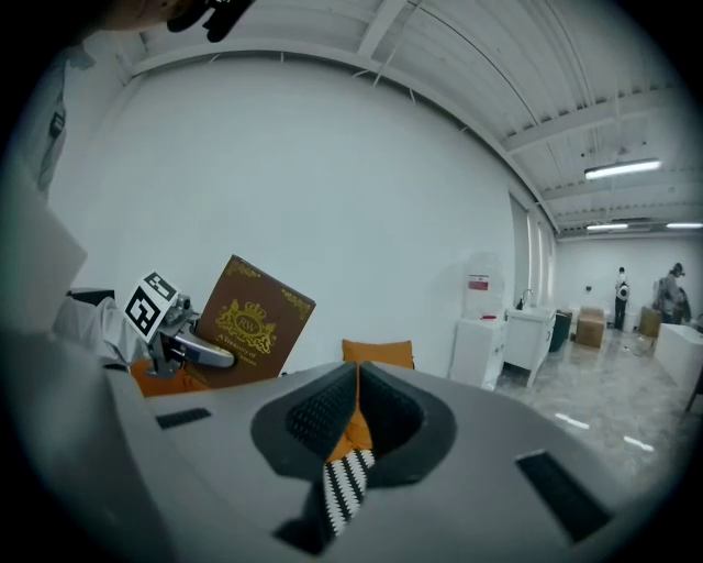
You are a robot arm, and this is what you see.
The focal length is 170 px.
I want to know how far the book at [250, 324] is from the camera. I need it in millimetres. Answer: 229 millimetres
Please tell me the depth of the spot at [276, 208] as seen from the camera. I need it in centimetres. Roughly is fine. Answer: 71 centimetres
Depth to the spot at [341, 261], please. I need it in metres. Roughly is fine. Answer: 0.82 metres
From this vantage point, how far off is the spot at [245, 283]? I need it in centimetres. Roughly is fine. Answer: 23 centimetres
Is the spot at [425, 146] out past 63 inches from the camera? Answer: Nope
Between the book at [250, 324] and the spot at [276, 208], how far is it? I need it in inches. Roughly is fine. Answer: 26 inches
